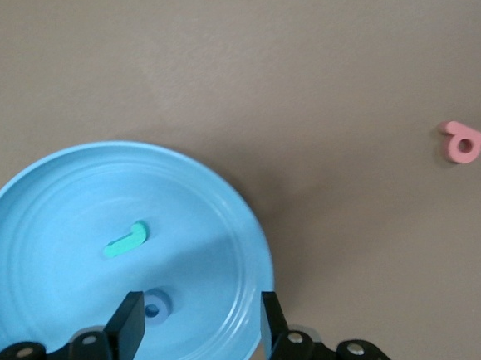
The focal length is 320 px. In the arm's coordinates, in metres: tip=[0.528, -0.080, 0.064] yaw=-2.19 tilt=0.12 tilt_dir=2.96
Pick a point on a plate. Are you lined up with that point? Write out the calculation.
Plate: pixel (53, 206)
Where the gripper would land: (202, 254)
Error right in the image ≈ -0.100 m
Error up in the image ≈ 0.038 m
Image right, in the arm's axes = (cos(yaw), sin(yaw)) = (cos(-2.19), sin(-2.19)) = (-0.580, -0.814)
Image up, in the arm's axes = (-sin(yaw), cos(yaw)) = (0.814, -0.580)
Move = error right × image right + error up × image up = -0.100 × (-0.580, -0.814) + 0.038 × (0.814, -0.580) = (0.089, 0.059) m
New position = tip + move = (0.528, -0.080) + (0.089, 0.059) = (0.617, -0.021) m
Length of the move = √(0.089² + 0.059²) = 0.107 m
Lined up (within 0.02 m)? 0.107 ≥ 0.02, so no
